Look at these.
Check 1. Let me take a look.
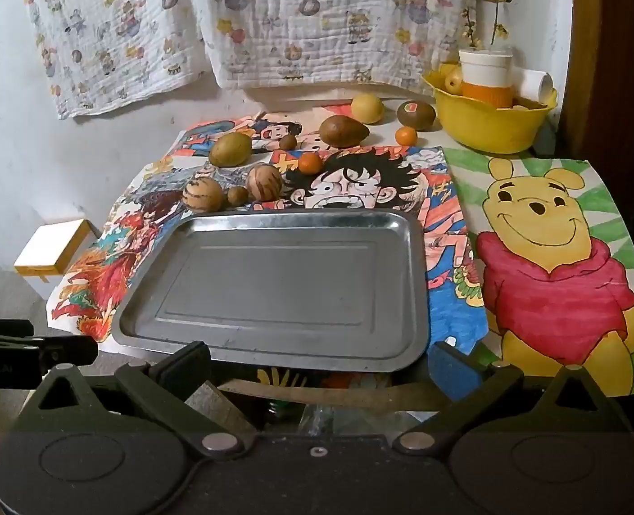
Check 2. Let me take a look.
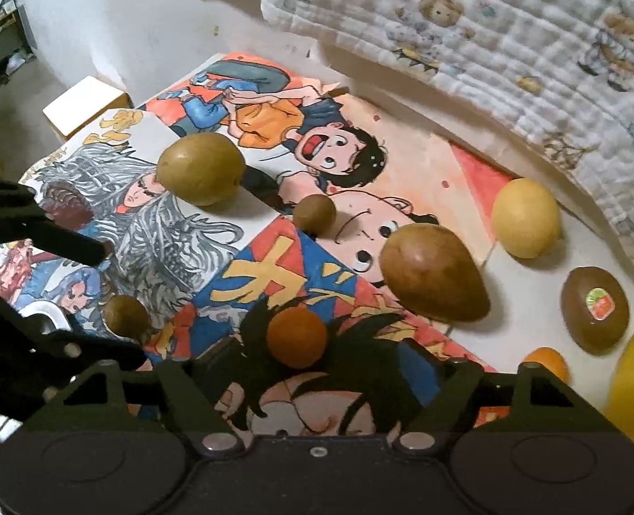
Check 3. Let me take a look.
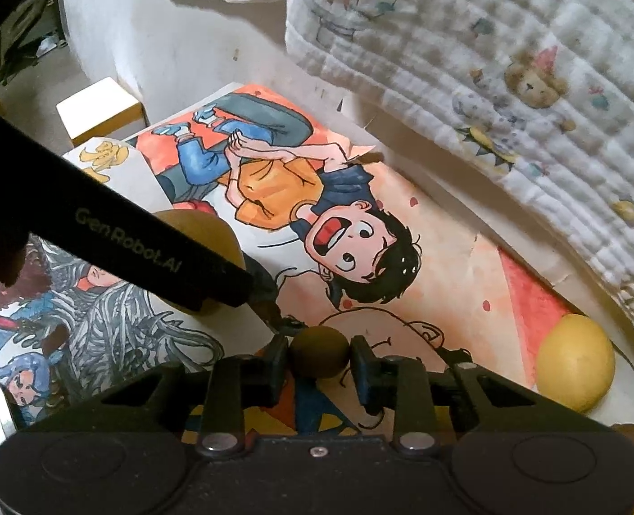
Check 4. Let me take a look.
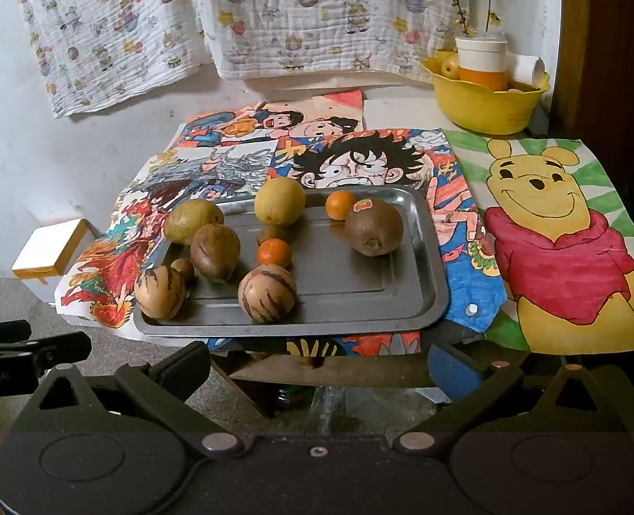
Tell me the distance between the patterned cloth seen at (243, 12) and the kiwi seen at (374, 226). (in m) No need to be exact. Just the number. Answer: 0.46
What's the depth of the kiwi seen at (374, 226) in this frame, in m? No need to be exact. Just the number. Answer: 0.30
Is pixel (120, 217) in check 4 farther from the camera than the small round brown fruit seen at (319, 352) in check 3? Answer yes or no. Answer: yes
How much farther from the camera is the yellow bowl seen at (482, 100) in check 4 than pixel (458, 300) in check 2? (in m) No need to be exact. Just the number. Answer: 0.22
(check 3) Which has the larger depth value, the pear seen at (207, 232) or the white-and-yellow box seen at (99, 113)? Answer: white-and-yellow box
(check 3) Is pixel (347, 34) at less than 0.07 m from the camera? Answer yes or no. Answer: no
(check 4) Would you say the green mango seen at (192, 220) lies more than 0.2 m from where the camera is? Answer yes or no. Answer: yes
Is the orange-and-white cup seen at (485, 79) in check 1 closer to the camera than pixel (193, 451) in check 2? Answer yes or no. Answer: no
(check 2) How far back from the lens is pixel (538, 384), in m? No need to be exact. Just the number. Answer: 0.07
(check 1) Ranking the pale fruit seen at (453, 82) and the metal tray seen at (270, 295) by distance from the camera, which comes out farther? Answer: pale fruit
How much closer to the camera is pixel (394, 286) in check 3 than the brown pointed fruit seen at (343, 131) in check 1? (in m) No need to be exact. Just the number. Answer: 0.27
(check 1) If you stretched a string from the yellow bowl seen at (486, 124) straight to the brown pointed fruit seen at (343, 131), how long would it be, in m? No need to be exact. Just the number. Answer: 0.21
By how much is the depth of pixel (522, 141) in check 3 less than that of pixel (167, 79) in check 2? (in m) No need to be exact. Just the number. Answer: 0.42
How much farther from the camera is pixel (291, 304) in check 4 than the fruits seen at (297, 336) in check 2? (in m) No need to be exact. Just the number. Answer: 0.11
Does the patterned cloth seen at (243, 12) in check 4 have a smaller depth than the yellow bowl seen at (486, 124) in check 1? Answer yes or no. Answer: no
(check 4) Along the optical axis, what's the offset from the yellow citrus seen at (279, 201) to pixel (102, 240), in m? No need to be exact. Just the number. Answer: 0.08
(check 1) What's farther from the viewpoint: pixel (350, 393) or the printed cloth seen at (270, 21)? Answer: printed cloth seen at (270, 21)
